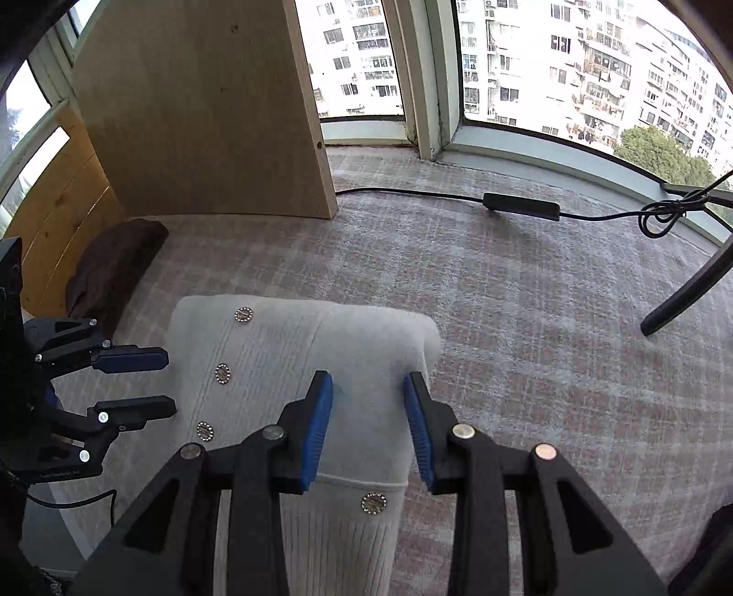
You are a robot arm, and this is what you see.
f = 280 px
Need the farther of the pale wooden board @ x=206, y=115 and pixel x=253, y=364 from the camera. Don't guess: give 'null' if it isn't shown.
The pale wooden board @ x=206, y=115, I'd say.
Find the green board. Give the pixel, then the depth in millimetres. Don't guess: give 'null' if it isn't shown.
null
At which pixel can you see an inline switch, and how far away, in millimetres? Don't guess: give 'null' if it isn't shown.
x=520, y=206, 199 mm
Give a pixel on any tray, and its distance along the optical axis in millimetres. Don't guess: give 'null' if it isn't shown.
null
